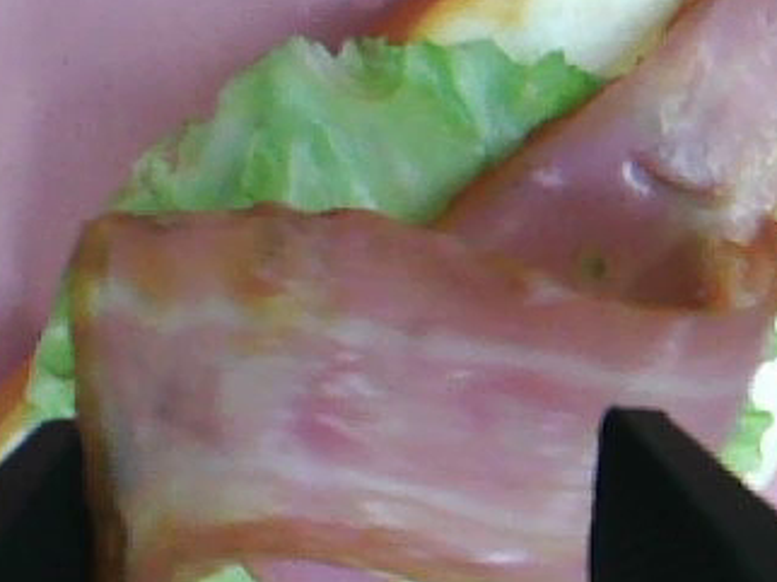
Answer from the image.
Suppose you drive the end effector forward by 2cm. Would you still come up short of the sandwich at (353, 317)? no
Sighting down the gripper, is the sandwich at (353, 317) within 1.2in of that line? yes
